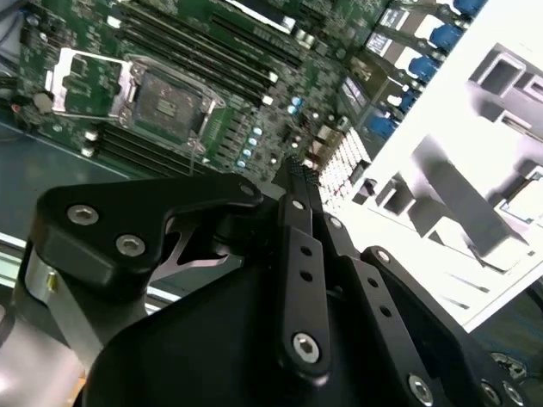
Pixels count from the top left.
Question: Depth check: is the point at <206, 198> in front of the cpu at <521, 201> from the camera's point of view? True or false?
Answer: True

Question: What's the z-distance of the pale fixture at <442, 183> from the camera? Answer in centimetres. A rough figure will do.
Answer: 37

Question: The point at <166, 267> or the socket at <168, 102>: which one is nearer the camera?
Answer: point at <166, 267>

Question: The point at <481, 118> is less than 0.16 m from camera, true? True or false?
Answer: False

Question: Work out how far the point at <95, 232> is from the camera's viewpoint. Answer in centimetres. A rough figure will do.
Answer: 7

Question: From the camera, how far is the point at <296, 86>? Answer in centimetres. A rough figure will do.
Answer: 33

